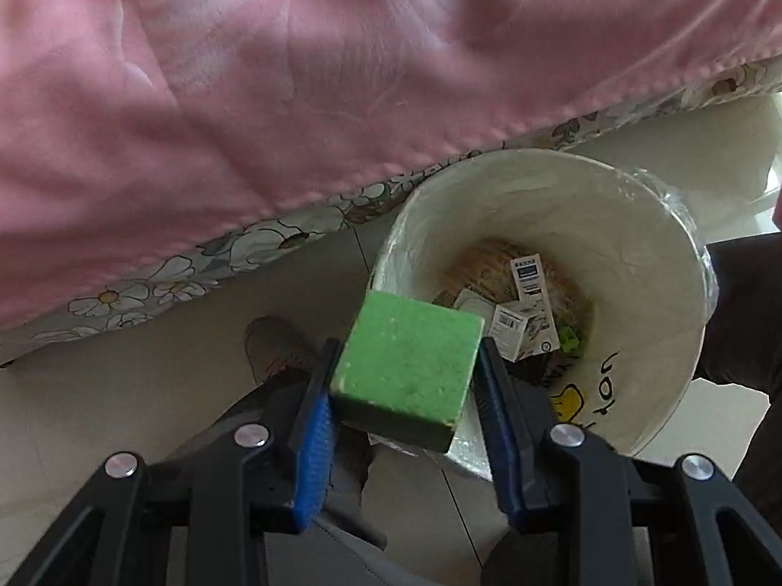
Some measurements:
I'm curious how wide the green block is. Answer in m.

0.030

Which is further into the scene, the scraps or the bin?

scraps

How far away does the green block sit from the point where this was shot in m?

0.096

